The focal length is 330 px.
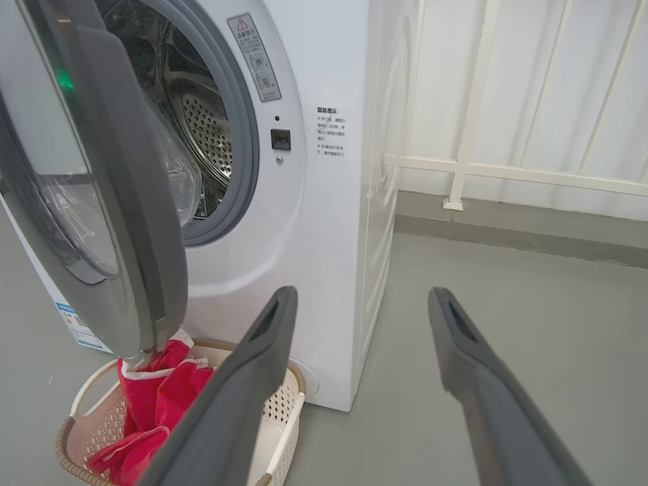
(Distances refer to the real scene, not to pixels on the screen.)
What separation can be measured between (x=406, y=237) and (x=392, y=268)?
0.20m

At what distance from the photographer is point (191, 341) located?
0.52 m

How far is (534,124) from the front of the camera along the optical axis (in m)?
1.00

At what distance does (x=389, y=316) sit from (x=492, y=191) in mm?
730

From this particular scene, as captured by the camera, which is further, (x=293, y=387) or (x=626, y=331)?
(x=626, y=331)

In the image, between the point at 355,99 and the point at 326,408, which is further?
the point at 326,408

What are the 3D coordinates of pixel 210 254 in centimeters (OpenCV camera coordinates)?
(-16.0, 1.6, 48.1)

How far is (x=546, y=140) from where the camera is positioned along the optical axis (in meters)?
1.03

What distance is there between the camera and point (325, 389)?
0.52m

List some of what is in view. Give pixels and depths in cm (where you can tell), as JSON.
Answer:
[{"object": "door", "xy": [137, 223]}, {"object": "white washing machine", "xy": [333, 223], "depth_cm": 37.4}, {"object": "blue sticker", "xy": [78, 327]}, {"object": "white railing", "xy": [528, 175], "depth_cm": 102.8}, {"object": "cream basket", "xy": [287, 418]}]

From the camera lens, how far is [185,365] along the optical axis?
49.4 cm

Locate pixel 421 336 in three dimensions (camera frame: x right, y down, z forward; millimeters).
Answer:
(210, 203, 708)

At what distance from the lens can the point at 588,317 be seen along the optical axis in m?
0.75

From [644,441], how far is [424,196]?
887mm

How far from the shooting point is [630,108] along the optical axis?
2.983 ft

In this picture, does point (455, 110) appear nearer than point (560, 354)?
No

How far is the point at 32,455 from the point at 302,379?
438 mm

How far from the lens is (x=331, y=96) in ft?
1.02
